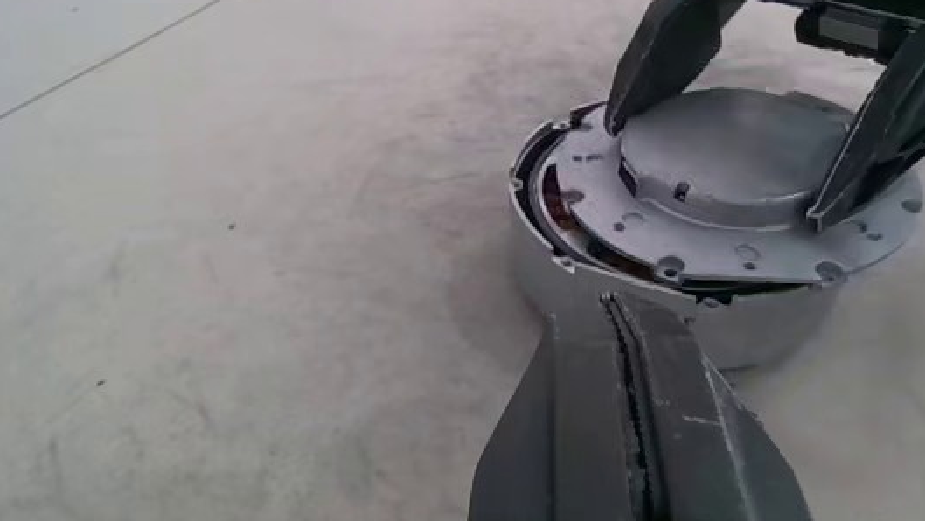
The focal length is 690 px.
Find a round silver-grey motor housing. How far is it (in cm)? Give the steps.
Position in the image: (679, 212)
Endpoints: (513, 229), (913, 229)
Size in the image = 913 - 513 = 400 px
Physical size: about 9.7 cm
Depth = focal length * physical size / size in the image = 690 * 9.7 / 400 = 16.7 cm
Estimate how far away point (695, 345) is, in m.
0.077
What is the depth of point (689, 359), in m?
0.074
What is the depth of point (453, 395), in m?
0.158
